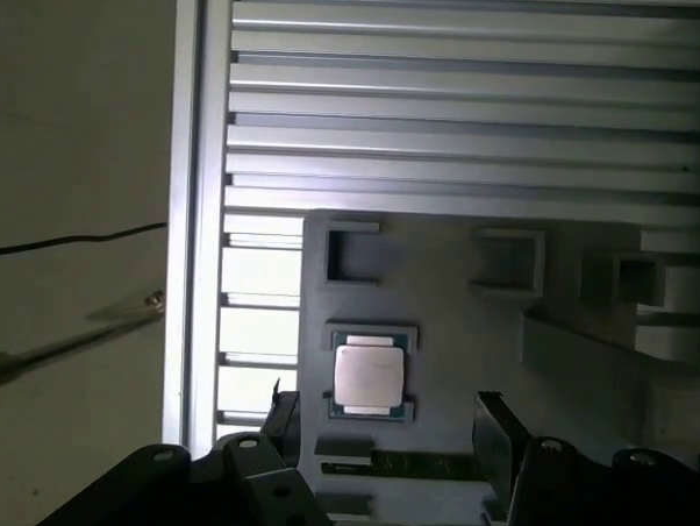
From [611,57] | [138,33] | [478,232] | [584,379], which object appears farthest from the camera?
[138,33]

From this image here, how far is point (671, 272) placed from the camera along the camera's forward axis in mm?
297

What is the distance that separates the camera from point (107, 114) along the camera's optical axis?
1132mm

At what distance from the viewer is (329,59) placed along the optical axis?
29.9cm

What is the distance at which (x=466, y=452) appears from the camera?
0.977 ft

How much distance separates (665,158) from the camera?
0.968ft

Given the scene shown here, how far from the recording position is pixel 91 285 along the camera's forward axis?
114.3 cm

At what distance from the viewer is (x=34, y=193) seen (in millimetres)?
1142

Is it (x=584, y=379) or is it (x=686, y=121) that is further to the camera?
(x=686, y=121)

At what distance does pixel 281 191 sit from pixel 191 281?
8.6cm

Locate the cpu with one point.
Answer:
(369, 374)

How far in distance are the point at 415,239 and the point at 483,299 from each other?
0.058m

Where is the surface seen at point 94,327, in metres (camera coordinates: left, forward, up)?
(0.640, 1.146, -0.162)

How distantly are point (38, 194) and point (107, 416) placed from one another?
58.1 cm

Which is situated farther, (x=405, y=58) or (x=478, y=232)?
(x=405, y=58)

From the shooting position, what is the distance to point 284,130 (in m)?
0.300

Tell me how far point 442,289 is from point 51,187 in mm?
1185

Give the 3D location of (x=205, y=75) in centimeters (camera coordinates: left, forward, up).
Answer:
(9.5, 30.2, 12.4)
